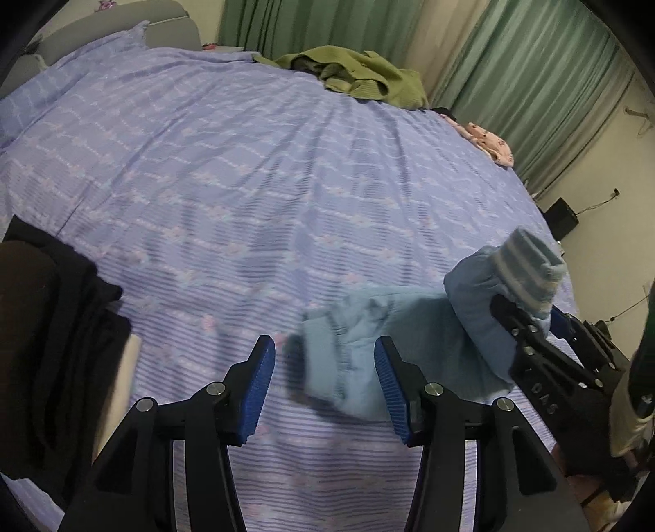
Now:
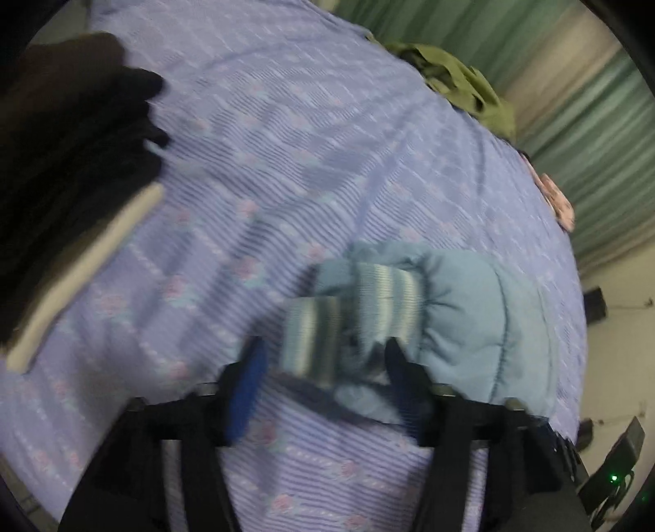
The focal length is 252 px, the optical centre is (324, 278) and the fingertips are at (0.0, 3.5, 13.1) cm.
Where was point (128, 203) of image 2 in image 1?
[120, 359]
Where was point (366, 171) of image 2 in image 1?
[291, 244]
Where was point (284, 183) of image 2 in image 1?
[228, 289]
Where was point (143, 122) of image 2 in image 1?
[99, 293]
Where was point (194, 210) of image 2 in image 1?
[170, 344]
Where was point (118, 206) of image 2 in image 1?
[116, 368]
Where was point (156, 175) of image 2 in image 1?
[130, 330]
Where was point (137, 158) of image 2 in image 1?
[109, 327]
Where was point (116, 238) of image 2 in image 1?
[125, 388]
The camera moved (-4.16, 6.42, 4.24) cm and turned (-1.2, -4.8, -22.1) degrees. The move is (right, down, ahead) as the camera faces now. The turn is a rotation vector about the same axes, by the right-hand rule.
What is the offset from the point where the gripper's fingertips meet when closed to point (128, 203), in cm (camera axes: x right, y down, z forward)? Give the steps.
Same point in image 1: (120, 359)
Lens distortion: too large to triangulate
Estimated depth ≈ 16.4 cm
Right of the camera ≈ -17.1 cm
Down from the camera ≈ -6.5 cm
Offset = (right, down, depth) - fingertips = (-17.1, -6.5, 16.4) - (0.0, 3.5, 13.1) = (-17.1, -10.0, 3.3) cm
Between the fingers? no
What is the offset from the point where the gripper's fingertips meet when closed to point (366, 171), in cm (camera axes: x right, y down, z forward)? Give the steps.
Same point in image 1: (291, 244)
Lens distortion: too large to triangulate
Estimated depth ≈ 26.5 cm
Right of the camera ≈ 4.8 cm
Down from the camera ≈ -12.0 cm
Offset = (right, down, depth) - fingertips = (4.8, -12.0, 26.5) - (0.0, 3.5, 13.1) = (4.8, -15.5, 13.4) cm
Between the fingers? no
